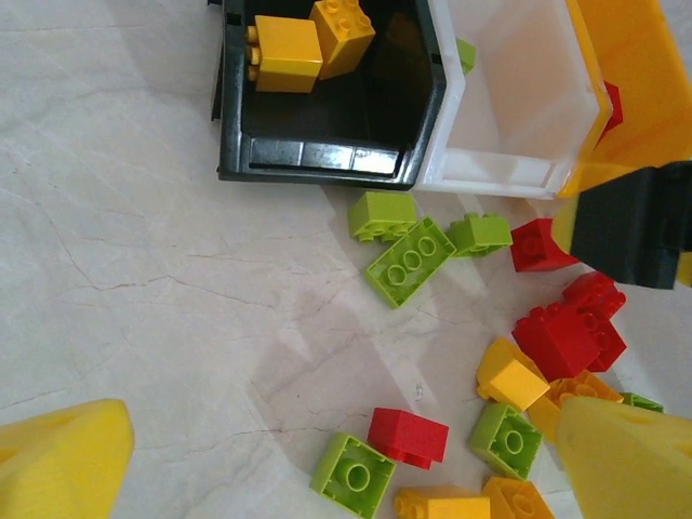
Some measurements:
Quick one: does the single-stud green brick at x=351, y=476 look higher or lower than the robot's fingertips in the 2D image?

In the 2D image, the single-stud green brick at x=351, y=476 appears lower than the robot's fingertips.

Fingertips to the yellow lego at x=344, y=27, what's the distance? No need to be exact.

I estimate 0.26 m.

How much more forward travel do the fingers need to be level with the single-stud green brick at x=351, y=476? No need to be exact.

Close to 0.08 m.

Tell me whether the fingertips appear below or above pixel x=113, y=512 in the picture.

The fingertips appear above pixel x=113, y=512 in the picture.

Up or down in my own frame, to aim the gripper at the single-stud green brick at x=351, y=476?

The gripper should go down.

